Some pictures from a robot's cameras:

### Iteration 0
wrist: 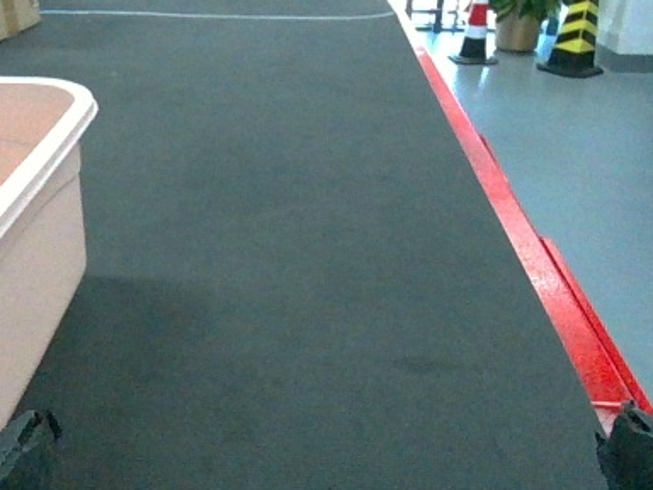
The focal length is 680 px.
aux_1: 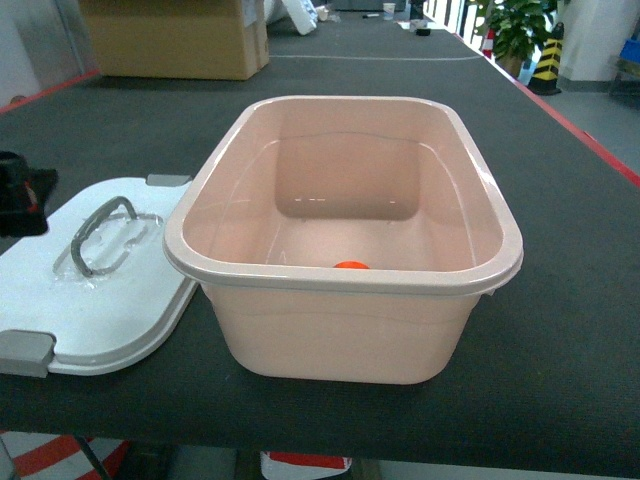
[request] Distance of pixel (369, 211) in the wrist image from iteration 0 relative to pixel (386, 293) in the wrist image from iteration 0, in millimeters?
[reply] 147

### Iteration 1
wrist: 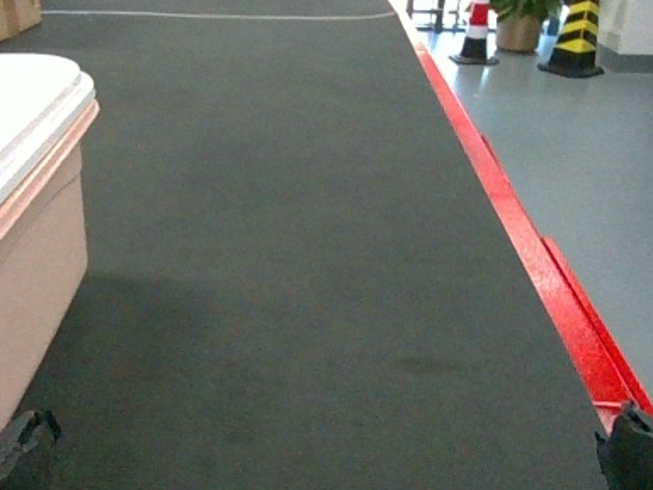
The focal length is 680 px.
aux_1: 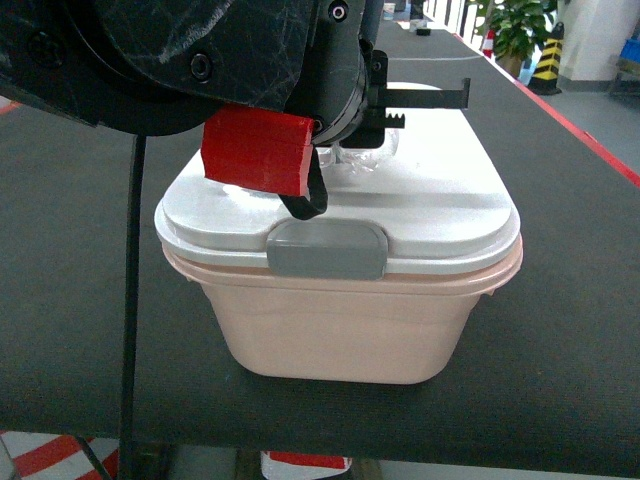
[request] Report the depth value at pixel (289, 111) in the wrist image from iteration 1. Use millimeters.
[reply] 933
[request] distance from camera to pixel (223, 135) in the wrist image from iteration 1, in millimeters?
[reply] 843
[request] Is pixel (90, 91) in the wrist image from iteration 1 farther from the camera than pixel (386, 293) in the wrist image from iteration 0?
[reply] No
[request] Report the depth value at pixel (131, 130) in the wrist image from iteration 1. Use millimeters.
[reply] 842
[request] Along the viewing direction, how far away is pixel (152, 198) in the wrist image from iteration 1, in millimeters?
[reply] 672
